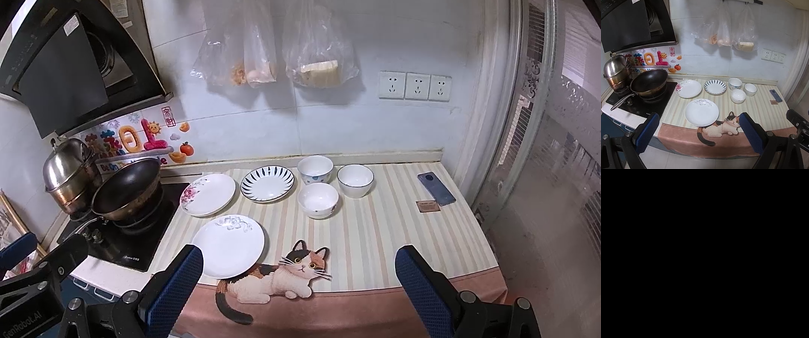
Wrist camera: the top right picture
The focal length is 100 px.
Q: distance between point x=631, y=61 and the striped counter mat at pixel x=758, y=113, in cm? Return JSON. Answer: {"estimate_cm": 124.8}
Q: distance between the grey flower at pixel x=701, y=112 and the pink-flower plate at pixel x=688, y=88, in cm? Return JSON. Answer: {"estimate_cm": 25.2}
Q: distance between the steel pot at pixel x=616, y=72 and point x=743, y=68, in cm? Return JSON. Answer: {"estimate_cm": 105.4}
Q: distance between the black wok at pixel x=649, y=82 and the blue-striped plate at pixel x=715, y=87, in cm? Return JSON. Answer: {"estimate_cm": 54.4}
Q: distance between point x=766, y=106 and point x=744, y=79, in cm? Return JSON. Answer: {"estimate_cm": 31.3}
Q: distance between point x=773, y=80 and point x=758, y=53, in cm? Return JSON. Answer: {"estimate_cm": 34.5}
